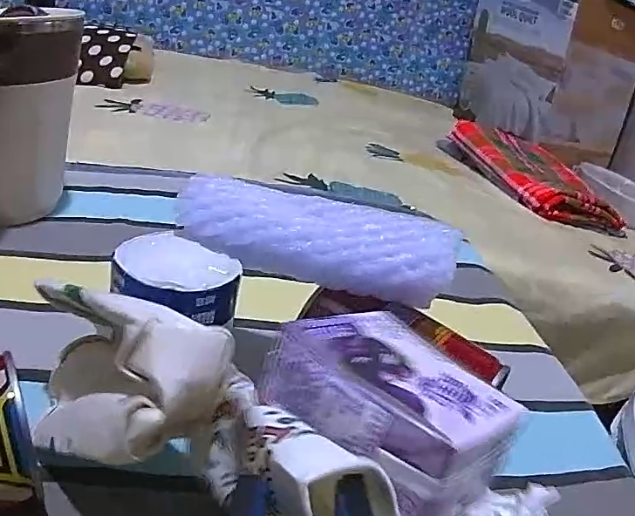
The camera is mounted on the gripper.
Tell me how far into the scene the spot at (x=202, y=236) sits, measured from the camera.
8.4 in
what is distance of the crumpled cream wrapper at pixel (x=145, y=378) to the camera
4.8 in
Looking at this photo, what's the depth of the brown-and-cream mug at pixel (x=14, y=117)?
10.7 in
depth of the white printed bag at pixel (x=310, y=492)
4.3 in
